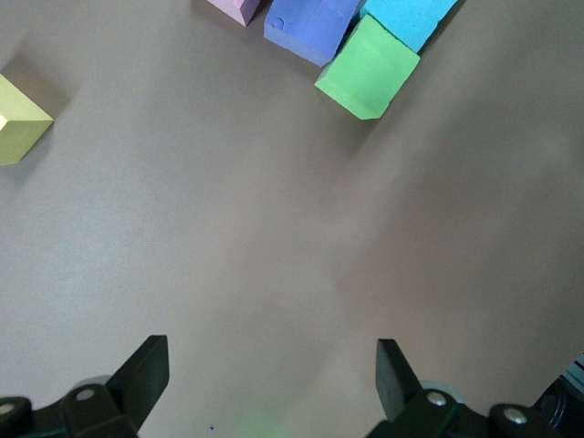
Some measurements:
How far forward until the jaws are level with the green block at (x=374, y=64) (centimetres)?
15 centimetres

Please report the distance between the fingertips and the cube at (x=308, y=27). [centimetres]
25 centimetres

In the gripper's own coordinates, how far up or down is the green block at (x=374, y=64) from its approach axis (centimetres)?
18 centimetres up

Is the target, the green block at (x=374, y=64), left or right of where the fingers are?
right

